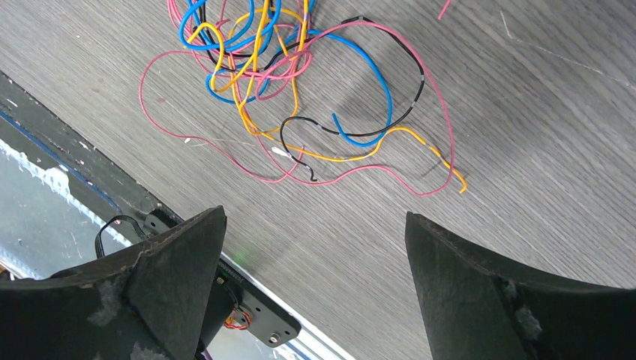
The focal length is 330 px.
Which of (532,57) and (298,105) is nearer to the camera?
(532,57)

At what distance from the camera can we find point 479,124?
6.69 inches

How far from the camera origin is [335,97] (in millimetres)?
193

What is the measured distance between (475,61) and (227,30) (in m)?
0.142

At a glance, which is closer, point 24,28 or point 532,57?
point 532,57

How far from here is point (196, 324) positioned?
0.390ft

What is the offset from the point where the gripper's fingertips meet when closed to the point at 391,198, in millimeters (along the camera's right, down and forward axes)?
(51, -5, 66)

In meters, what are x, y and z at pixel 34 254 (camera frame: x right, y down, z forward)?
(-0.488, 0.125, 0.548)

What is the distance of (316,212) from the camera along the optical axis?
24.9cm

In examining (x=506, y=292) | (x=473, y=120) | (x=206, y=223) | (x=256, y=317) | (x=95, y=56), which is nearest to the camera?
(x=506, y=292)

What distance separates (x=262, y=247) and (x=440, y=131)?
0.622 ft

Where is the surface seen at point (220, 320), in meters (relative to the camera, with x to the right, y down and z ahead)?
(-0.098, 0.138, 0.320)

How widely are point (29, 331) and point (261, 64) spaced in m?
0.176

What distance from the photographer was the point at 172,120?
10.07 inches

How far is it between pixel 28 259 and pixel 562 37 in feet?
2.608

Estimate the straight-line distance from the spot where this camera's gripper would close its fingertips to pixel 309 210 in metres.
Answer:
0.101

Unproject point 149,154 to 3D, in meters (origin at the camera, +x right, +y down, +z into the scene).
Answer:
(-0.153, -0.024, 0.289)

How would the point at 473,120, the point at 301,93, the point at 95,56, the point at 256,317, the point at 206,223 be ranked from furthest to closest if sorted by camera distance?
the point at 256,317 > the point at 95,56 > the point at 301,93 > the point at 473,120 > the point at 206,223

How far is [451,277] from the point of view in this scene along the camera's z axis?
0.097 m

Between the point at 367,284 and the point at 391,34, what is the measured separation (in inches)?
7.67

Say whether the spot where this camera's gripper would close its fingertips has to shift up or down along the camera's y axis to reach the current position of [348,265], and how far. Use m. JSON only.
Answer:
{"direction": "down", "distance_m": 0.052}

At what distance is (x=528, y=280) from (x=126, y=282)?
9.0cm

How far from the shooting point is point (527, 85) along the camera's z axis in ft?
0.500

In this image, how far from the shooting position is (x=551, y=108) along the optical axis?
0.154 metres

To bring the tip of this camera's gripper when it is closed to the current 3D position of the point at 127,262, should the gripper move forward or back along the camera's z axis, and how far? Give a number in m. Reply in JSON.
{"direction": "back", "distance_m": 0.066}

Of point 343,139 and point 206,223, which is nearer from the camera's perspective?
point 206,223

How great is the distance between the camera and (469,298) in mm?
87
